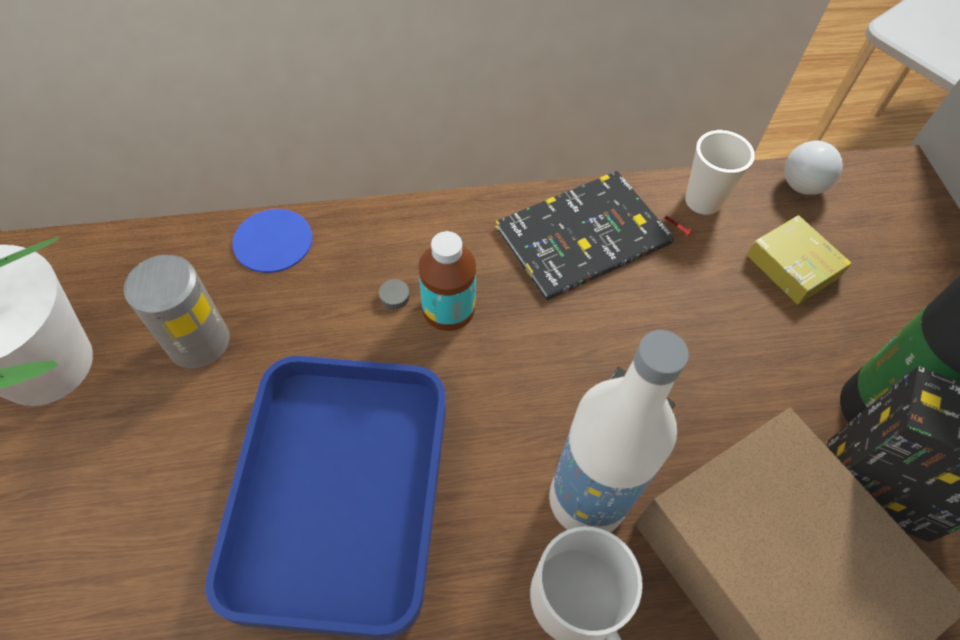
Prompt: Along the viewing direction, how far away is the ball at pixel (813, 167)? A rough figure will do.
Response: Approx. 847 mm.

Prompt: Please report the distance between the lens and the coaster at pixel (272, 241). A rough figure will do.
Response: Approx. 835 mm.

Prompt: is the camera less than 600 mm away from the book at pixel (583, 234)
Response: No.

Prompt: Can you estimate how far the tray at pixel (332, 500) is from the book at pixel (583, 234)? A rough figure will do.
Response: Approx. 417 mm.

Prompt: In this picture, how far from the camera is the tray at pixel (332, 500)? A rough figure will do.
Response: Approx. 678 mm.

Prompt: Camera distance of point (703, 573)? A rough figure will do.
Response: Approx. 588 mm.

